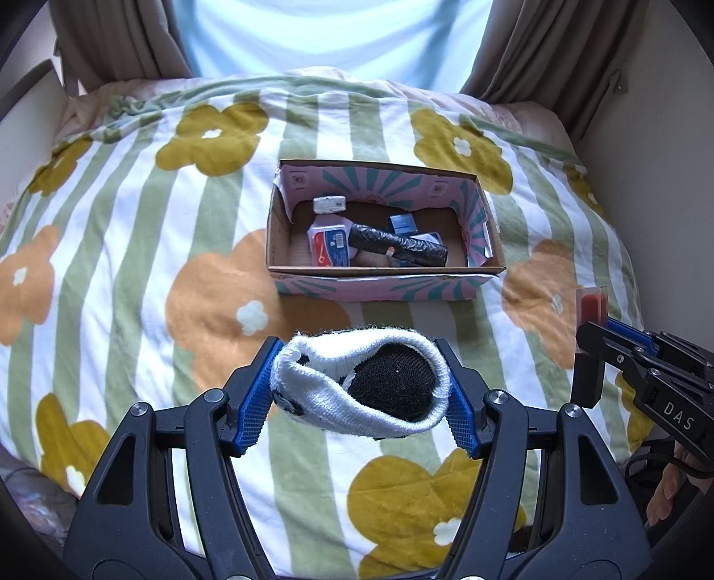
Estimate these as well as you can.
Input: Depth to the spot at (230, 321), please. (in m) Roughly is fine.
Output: In camera coordinates, the spot at (230, 321) has a depth of 0.36m.
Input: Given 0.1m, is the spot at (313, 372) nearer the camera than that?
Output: Yes.
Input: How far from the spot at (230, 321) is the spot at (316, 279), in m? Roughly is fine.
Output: The 3D distance between the spot at (316, 279) and the spot at (230, 321) comes to 0.15m.
